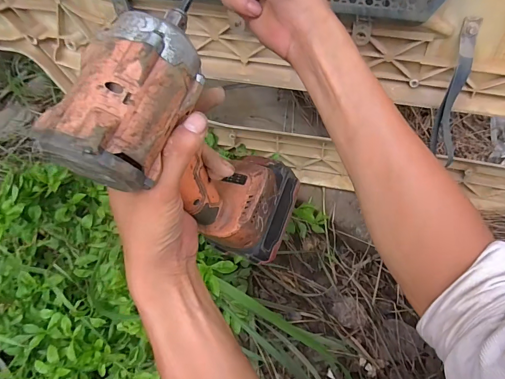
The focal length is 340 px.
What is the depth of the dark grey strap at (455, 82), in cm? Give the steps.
Endpoints: (477, 18), (446, 166)
Actual size ≈ 20.4 cm
Size in pixels = √((477 − 446)² + (166 − 18)²) = 151 px
Distance = focal length × actual size / size in pixels = 340 × 20.4 / 151 = 45.9 cm
